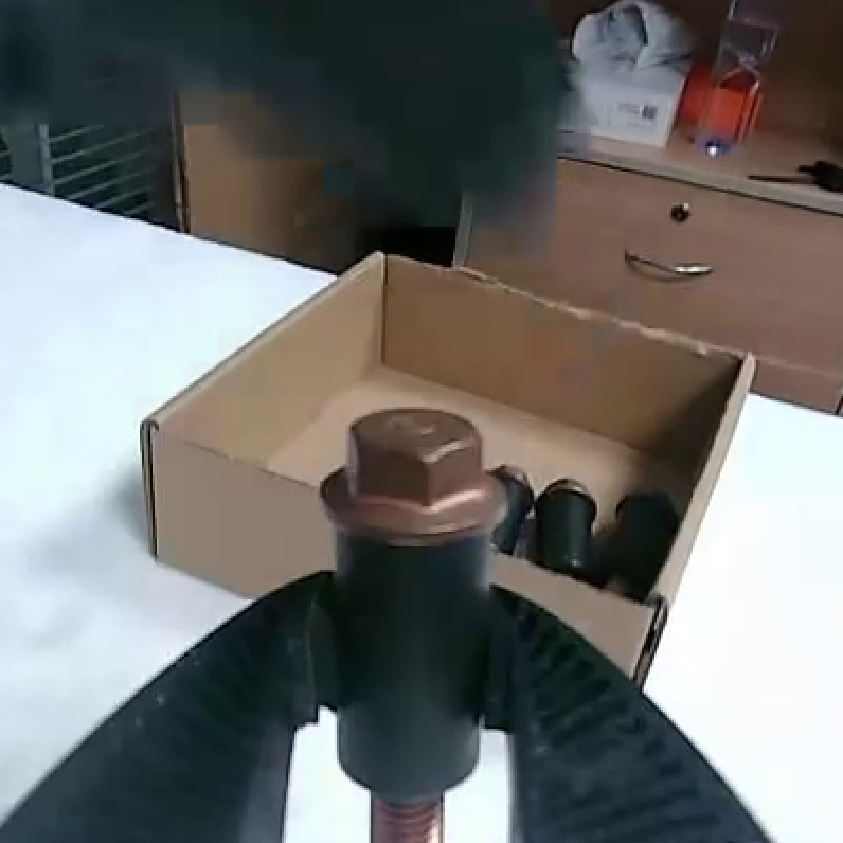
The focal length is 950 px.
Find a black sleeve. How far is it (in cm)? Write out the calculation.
Pixel: (411, 687)
Edges: (340, 685), (488, 676)
Size in the image = sqrt((488 - 340)^2 + (685 - 676)^2) = 148 px
Actual size: about 2.0 cm
Distance from the camera = focal length * actual size / size in the image = 950 * 2.0 / 148 = 12.8 cm
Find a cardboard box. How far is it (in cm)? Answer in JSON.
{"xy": [255, 511], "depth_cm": 26.6}
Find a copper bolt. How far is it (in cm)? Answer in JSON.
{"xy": [416, 471], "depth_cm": 11.2}
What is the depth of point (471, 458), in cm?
11.6
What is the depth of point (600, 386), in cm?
37.2
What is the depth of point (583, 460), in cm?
36.6
